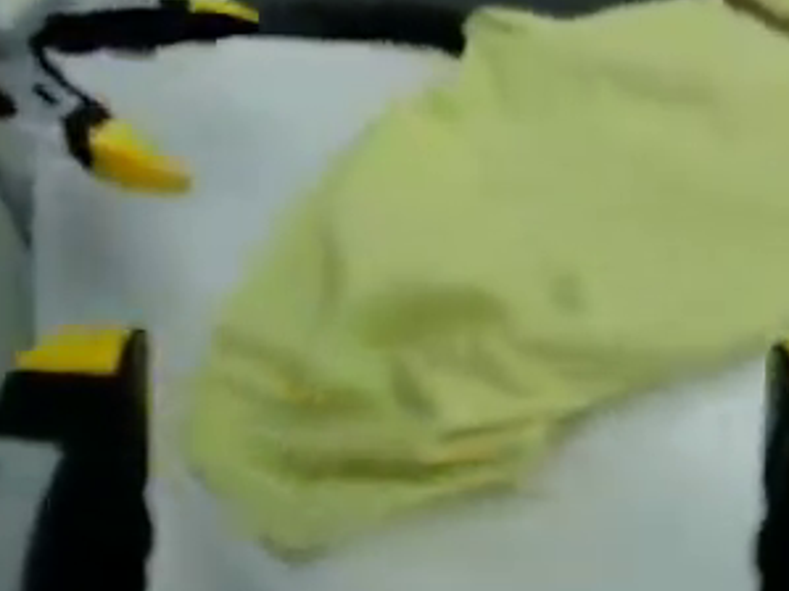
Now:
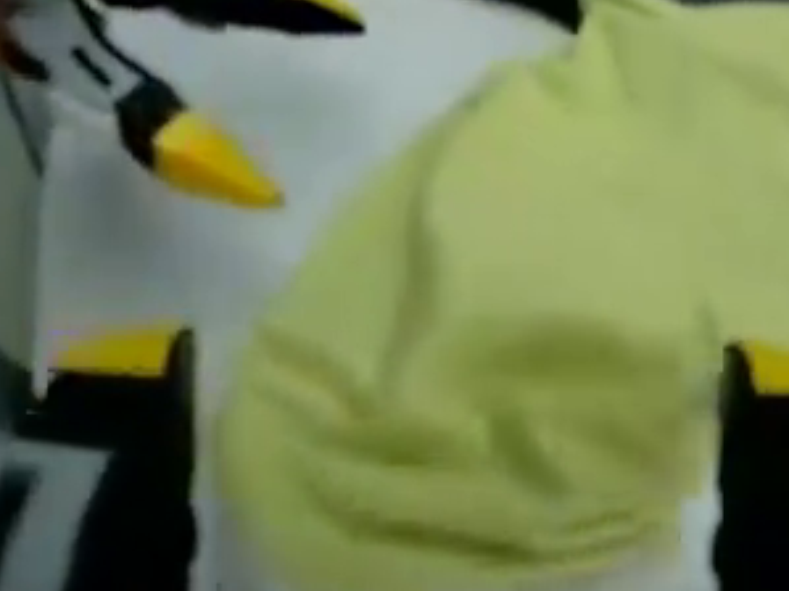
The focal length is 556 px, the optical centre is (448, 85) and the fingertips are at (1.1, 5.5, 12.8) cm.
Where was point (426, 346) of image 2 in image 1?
[336, 326]
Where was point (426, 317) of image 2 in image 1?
[335, 303]
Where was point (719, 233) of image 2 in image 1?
[584, 208]
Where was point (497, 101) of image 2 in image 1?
[390, 127]
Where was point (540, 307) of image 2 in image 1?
[419, 283]
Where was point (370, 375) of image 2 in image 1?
[299, 356]
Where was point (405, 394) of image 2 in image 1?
[324, 366]
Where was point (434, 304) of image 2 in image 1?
[340, 292]
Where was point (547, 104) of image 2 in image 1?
[433, 123]
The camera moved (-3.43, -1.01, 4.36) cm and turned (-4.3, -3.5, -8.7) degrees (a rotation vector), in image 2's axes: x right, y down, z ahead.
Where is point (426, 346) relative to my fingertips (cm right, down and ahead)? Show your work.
Same point in image 1: (336, 326)
Lens distortion: large, but it mostly cancels out here
Corrected for the turn = (336, 326) rotated by (4.3, 3.5, 8.7) degrees = (343, 259)
Parallax in y = 259 - 346 = -87 px
Pixels from centre = 259 - 85 = 174 px
Depth = (focal length * move down - pixels from centre * move ahead) / parallax = (556 * (-1.01) - 174 * 4.36) / (-87) = (-561.56 - 758.64) / (-87) = -1320.2 / (-87) = 15.2 cm
Right of the camera: about -0.7 cm
Down from the camera: about 7.8 cm
Offset = (right, down, depth) - fingertips = (-0.7, 7.8, 15.2) - (1.1, 5.5, 12.8) = (-1.8, 2.3, 2.4) cm
Between the fingers? no
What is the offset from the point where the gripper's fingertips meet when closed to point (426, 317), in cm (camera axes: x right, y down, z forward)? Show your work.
Same point in image 1: (335, 303)
Lens distortion: too large to triangulate
Depth by eye: about 14.9 cm
Right of the camera: about -0.6 cm
Down from the camera: about 6.6 cm
Offset = (right, down, depth) - fingertips = (-0.6, 6.6, 14.9) - (1.1, 5.5, 12.8) = (-1.7, 1.1, 2.1) cm
Between the fingers? no
